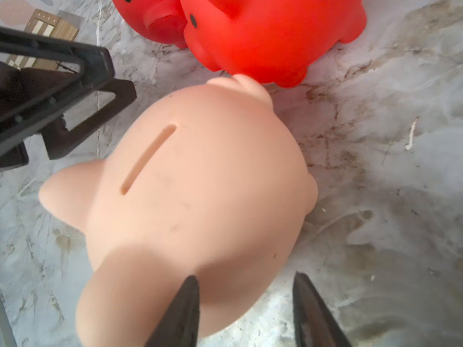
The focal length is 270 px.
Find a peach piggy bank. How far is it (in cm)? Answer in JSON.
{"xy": [197, 200], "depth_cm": 9.8}
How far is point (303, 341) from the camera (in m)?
0.082
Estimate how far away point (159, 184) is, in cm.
10.4
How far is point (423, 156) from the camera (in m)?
0.146
